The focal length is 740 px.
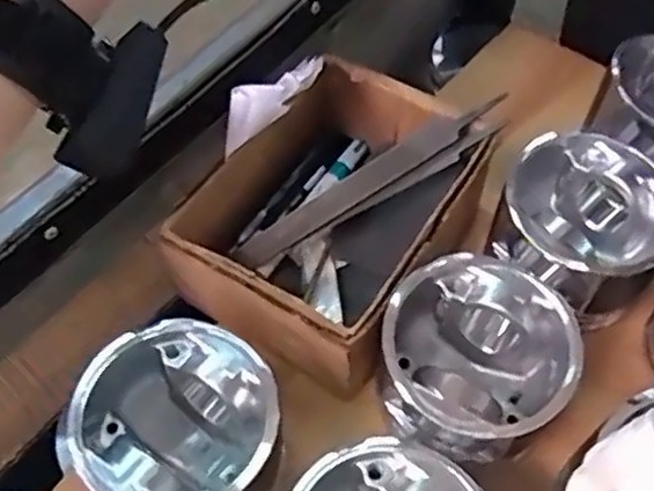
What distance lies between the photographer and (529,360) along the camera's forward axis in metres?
0.463

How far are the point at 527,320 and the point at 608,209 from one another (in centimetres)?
12.8

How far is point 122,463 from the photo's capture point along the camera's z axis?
1.319 feet

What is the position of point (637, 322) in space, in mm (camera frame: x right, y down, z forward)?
(220, 55, 525)

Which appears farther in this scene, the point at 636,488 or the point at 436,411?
the point at 436,411

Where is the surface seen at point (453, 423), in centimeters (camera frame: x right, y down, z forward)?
(7.0, 9.8, 41.0)

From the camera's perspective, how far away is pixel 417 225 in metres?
0.539

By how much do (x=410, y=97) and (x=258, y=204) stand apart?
139mm

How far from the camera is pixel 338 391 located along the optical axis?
509 mm

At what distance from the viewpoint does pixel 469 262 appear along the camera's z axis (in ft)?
1.471

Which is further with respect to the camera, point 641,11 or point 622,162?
point 641,11

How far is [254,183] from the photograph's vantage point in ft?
1.812

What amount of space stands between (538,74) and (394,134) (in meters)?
0.206

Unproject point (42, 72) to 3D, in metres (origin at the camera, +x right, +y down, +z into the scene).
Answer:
(-0.113, -0.069, 0.295)

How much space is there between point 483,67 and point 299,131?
21.0 centimetres

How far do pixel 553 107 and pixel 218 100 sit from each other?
345 mm

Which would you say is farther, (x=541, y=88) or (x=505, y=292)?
(x=541, y=88)

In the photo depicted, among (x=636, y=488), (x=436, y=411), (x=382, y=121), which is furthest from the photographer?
(x=382, y=121)

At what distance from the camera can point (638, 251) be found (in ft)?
1.657

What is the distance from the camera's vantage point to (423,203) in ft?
1.781

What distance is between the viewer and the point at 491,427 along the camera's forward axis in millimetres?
404

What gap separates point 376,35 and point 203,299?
27.8 centimetres

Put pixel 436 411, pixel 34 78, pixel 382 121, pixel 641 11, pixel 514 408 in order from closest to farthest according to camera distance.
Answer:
pixel 34 78, pixel 436 411, pixel 514 408, pixel 382 121, pixel 641 11
